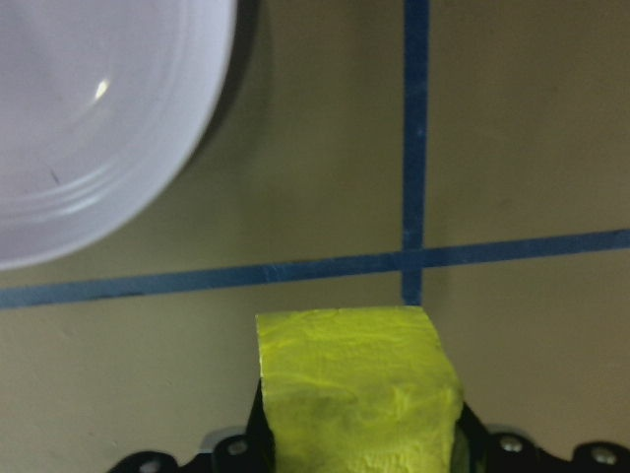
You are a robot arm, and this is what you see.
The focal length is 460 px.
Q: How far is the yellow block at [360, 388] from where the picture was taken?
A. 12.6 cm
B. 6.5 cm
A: A
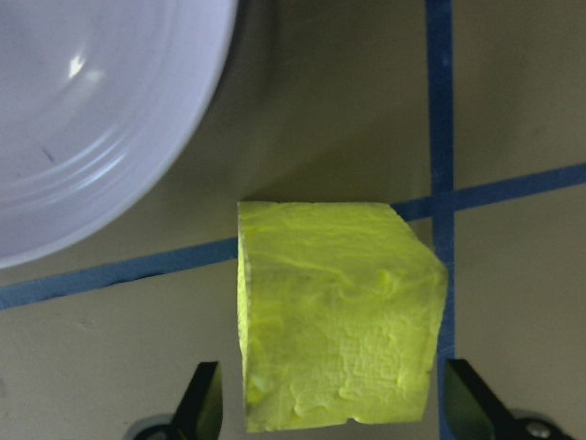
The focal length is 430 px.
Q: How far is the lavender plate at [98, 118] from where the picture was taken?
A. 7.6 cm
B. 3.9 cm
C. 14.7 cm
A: C
